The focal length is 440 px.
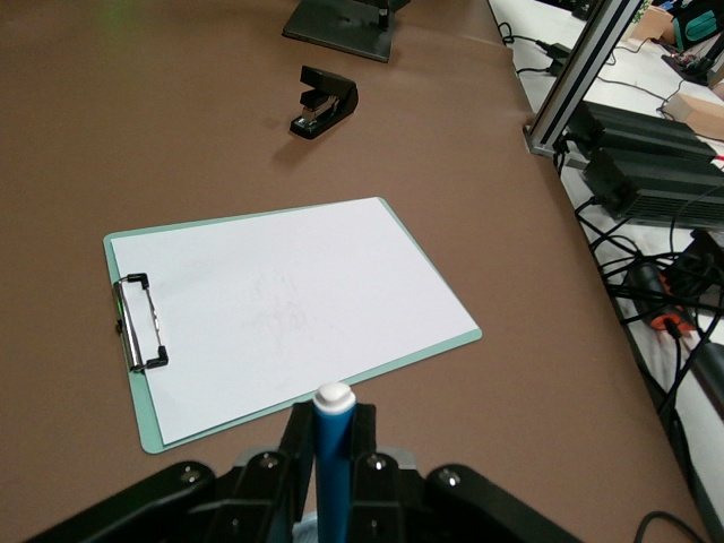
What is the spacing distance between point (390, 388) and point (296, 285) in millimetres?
132

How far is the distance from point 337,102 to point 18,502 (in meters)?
0.570

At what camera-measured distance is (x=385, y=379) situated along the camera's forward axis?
376 mm

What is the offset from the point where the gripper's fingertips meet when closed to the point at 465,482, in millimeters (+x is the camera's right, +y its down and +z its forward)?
(36, -8, -56)

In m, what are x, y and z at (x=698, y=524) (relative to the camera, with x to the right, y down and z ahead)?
(0.271, 0.204, 0.354)

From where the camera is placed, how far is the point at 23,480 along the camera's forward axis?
0.878ft

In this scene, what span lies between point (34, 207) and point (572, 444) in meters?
0.540

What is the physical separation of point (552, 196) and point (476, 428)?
42.8 centimetres

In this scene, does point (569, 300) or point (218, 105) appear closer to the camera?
point (569, 300)

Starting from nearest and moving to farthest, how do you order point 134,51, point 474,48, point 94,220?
point 94,220 < point 134,51 < point 474,48

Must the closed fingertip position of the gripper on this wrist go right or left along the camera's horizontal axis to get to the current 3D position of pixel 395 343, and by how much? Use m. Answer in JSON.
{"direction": "right", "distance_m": 0.039}

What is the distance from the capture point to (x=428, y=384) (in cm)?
38.3

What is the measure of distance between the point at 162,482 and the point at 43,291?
0.330m

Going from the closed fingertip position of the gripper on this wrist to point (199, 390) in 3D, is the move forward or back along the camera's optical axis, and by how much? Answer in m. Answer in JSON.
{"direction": "forward", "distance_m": 0.164}

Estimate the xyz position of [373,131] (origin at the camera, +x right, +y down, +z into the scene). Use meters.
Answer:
(0.014, -0.214, 0.661)

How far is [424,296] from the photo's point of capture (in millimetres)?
452

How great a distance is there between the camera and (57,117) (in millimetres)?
513

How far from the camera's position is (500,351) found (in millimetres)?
428

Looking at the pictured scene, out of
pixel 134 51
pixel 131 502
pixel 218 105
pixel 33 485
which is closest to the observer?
pixel 131 502

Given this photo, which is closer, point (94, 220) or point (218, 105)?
point (94, 220)

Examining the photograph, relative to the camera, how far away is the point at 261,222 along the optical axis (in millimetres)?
469

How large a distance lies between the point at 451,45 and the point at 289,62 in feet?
1.513

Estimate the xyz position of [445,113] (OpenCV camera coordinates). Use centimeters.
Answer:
(14.0, -27.9, 76.3)

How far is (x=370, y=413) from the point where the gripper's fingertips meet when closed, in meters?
0.022

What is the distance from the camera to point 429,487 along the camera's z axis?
0.110 metres

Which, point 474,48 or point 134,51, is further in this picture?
point 474,48

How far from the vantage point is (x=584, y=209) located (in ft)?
2.178
